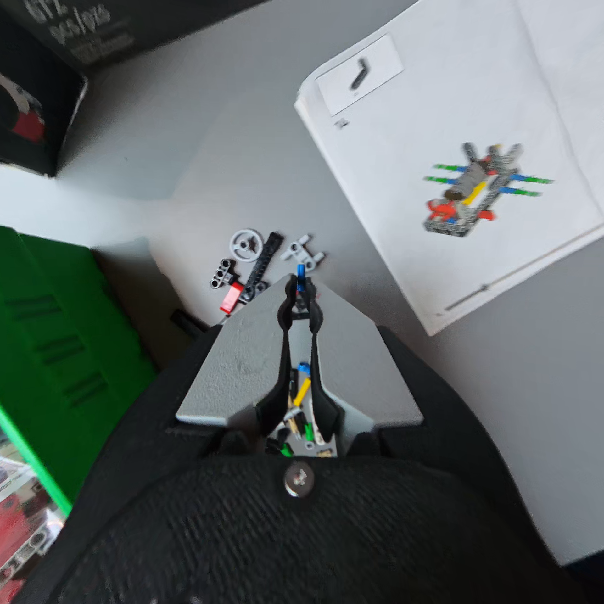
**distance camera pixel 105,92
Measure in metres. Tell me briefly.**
From the viewpoint of this photo, pixel 105,92 is 0.167 m away.

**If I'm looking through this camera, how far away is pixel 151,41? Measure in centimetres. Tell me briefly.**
The distance from the camera to pixel 151,41 is 15.8 cm.

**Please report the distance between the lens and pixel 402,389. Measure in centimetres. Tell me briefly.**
Looking through the camera, pixel 402,389 is about 7.2 cm away.

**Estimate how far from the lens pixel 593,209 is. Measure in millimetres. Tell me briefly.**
The camera is separated from pixel 593,209 by 177 mm.

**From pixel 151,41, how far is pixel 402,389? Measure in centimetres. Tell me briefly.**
Going straight from pixel 151,41 to pixel 402,389 covers 23.9 cm.

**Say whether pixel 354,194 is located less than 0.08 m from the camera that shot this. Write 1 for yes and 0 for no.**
0

